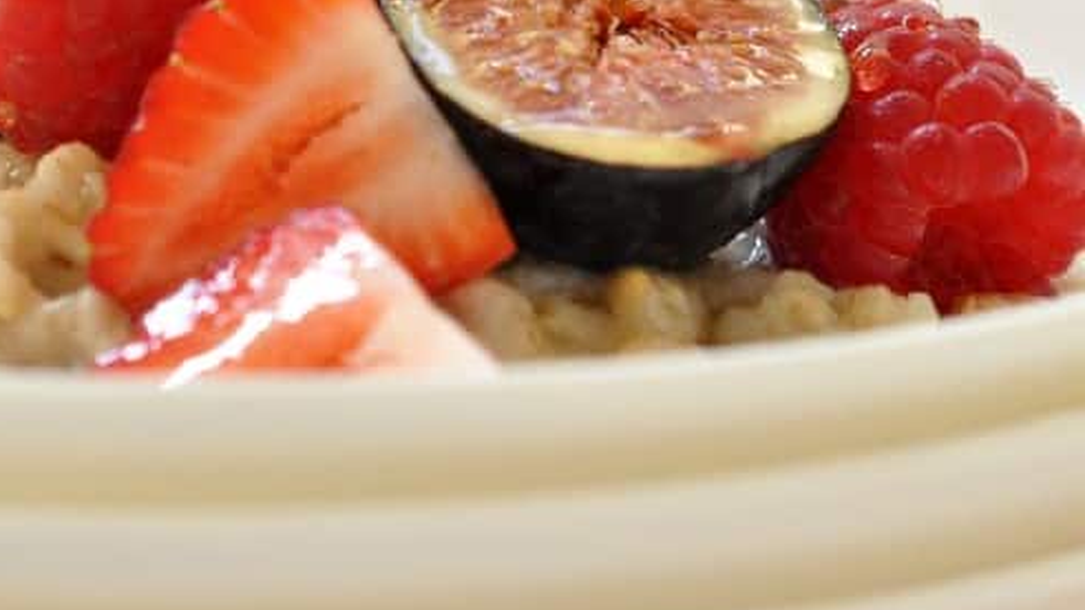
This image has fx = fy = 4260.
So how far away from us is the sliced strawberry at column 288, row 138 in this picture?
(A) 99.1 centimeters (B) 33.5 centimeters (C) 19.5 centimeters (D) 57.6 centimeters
B
